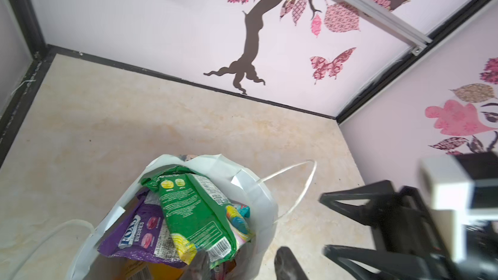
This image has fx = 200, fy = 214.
Question: In a top-bottom mirrored copy of this photo, which side shows the orange packet at (149,276), left or right? Answer in JSON.
Answer: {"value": "left"}

Question: Using clock directions with 12 straight ahead, is the orange packet at (149,276) nearer 9 o'clock or 3 o'clock for someone behind the camera facing the same way? Answer in JSON.
Answer: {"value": "9 o'clock"}

